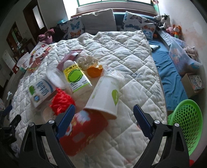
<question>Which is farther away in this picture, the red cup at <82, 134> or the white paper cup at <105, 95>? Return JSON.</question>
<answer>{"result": "white paper cup"}</answer>
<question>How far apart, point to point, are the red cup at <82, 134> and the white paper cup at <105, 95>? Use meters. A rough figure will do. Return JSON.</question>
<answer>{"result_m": 0.08}</answer>
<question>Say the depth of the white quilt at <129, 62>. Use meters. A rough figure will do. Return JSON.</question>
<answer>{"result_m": 0.27}</answer>
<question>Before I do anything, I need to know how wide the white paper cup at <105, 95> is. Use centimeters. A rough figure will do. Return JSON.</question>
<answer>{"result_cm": 5}</answer>
